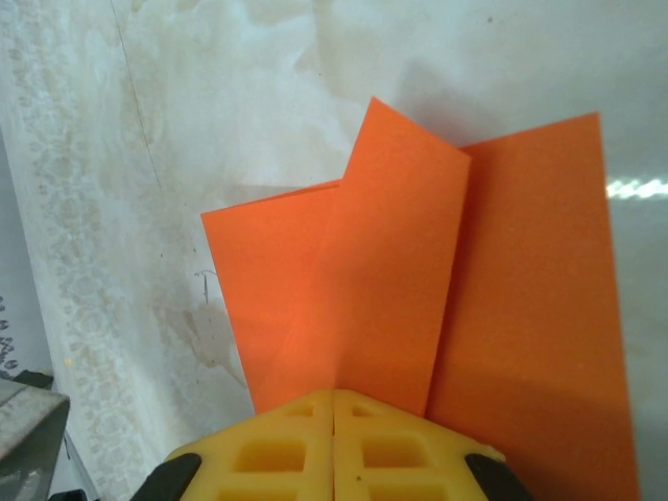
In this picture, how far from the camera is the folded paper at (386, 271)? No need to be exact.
75 millimeters
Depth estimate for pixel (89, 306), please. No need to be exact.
292 millimeters
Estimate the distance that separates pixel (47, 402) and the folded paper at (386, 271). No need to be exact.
85 millimeters
